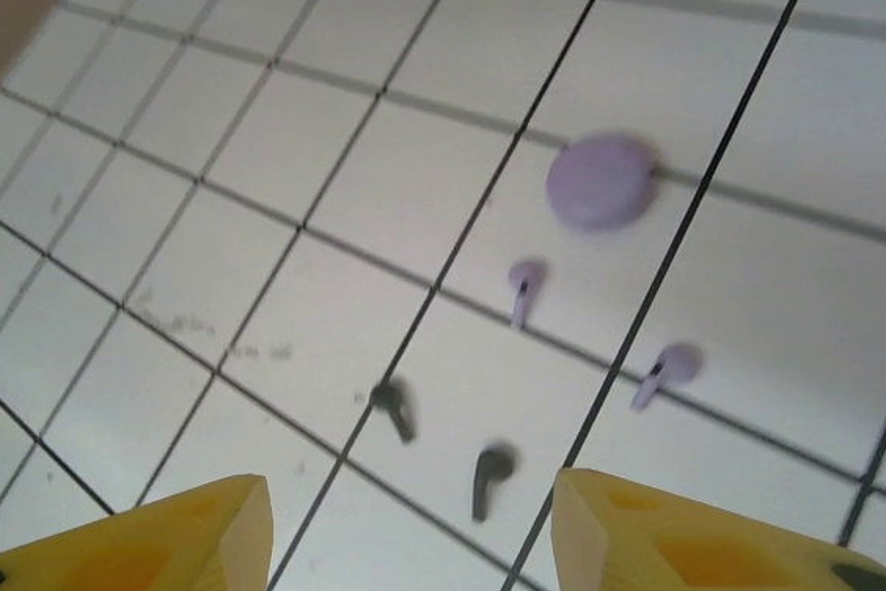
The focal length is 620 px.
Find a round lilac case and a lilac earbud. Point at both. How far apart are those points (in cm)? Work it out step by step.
Round lilac case: pixel (602, 175), depth ≈ 29.7 cm
Lilac earbud: pixel (677, 363), depth ≈ 27.0 cm
Difference across the image ≈ 9.0 cm
Depth difference = 29.7 − 27.0 = 2.7 cm
Straight-line distance = √(difference across the image² + depth difference²) = √(9.0² + 2.7²) = 9.4 cm
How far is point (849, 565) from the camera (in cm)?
6.3
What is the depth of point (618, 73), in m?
0.335
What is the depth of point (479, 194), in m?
0.341
